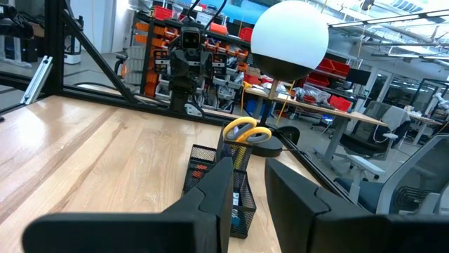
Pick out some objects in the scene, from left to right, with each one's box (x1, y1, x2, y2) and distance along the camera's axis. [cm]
- wooden workbench: [0, 96, 280, 253]; 38.9 cm
- red storage bin: [154, 6, 173, 20]; 237.2 cm
- black mesh desk organizer: [182, 128, 256, 238]; 48.7 cm
- orange storage bin: [237, 62, 248, 72]; 229.8 cm
- red storage bin: [239, 27, 253, 42]; 224.8 cm
- red storage bin: [244, 73, 260, 84]; 274.8 cm
- white globe lamp: [250, 1, 329, 82]; 51.8 cm
- red storage bin: [306, 73, 330, 86]; 475.2 cm
- red storage bin: [317, 58, 335, 73]; 467.5 cm
- red storage bin: [329, 95, 351, 112]; 274.1 cm
- red storage bin: [331, 60, 350, 77]; 462.0 cm
- gray office chair: [334, 134, 449, 214]; 123.8 cm
- gray office chair: [340, 101, 410, 160]; 300.7 cm
- black monitor: [346, 68, 371, 86]; 408.6 cm

